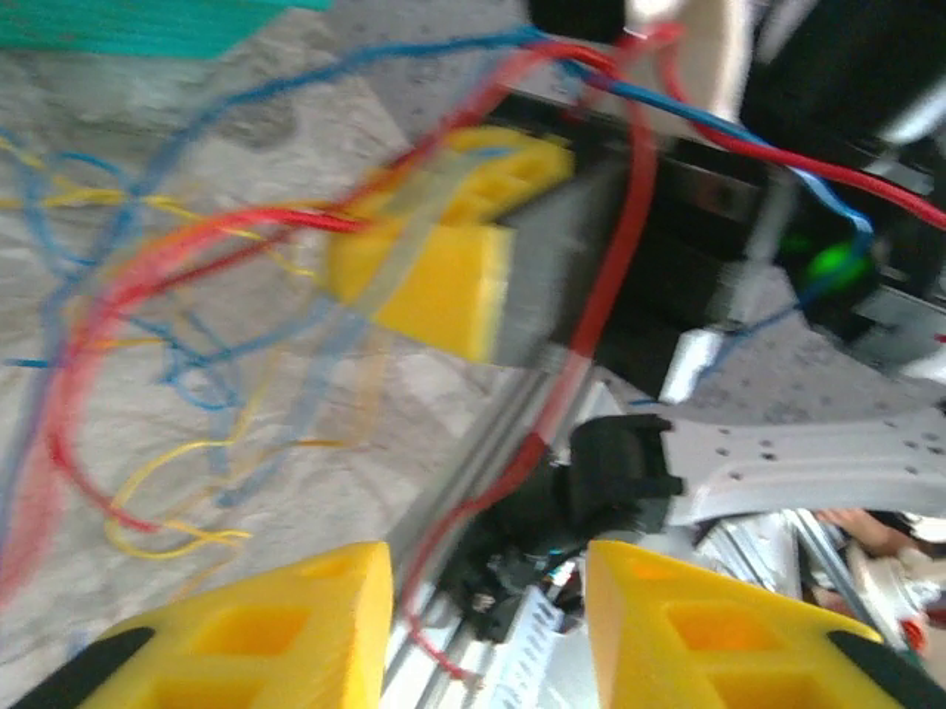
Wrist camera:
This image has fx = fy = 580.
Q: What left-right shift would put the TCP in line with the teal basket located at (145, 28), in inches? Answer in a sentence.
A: For the fingers to line up with the teal basket located at (145, 28), the hand should shift 8.7 inches to the left.
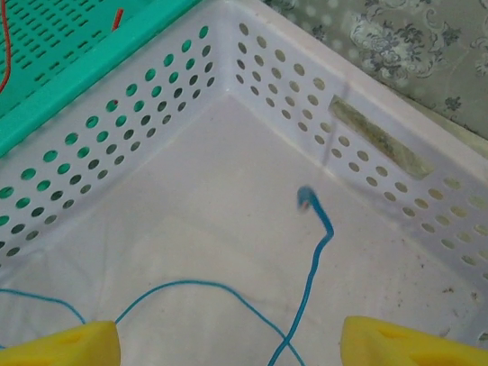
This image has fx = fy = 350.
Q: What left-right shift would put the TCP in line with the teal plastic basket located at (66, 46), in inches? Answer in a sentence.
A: For the fingers to line up with the teal plastic basket located at (66, 46), the hand should shift 5.3 inches to the left.
